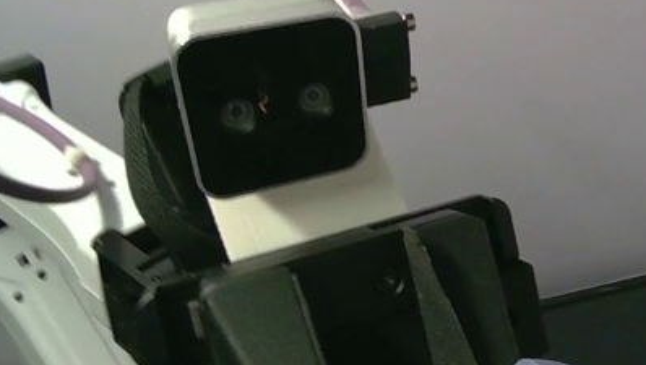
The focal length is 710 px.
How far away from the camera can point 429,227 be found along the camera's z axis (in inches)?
6.87

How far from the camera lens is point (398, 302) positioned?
6.88 inches

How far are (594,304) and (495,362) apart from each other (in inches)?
28.19

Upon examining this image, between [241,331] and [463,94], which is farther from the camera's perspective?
[463,94]

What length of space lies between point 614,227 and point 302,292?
0.790 m

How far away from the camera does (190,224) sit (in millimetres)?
236

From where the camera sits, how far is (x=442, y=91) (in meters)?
0.745

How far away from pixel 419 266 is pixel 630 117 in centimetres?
72.0

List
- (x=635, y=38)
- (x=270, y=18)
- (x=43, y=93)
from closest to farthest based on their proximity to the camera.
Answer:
(x=270, y=18), (x=43, y=93), (x=635, y=38)

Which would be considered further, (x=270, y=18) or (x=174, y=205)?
(x=174, y=205)

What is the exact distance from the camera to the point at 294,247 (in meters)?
0.187

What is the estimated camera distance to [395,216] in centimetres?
20.1

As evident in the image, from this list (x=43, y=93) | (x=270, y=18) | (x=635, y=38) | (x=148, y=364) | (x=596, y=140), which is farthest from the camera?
(x=596, y=140)

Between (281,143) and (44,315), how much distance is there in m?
0.371

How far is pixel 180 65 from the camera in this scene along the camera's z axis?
0.153 metres

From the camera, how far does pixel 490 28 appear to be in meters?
0.719

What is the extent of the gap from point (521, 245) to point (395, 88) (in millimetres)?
719

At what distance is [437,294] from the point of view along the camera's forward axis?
0.160m

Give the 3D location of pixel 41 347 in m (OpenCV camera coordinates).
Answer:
(-0.172, 0.102, 0.486)

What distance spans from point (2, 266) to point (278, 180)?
1.199 ft

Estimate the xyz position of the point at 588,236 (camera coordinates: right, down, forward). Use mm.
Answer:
(338, 70, 864)

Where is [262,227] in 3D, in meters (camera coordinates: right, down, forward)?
(-0.015, 0.012, 0.194)

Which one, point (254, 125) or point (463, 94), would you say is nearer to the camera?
point (254, 125)
